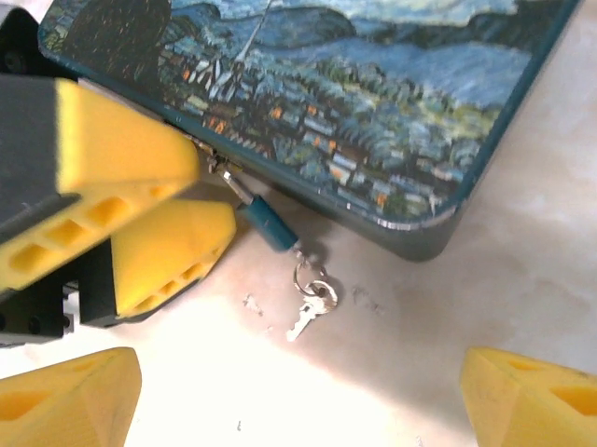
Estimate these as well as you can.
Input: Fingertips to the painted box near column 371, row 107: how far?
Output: 2.6 in from the fingertips.
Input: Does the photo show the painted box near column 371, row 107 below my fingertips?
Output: No.
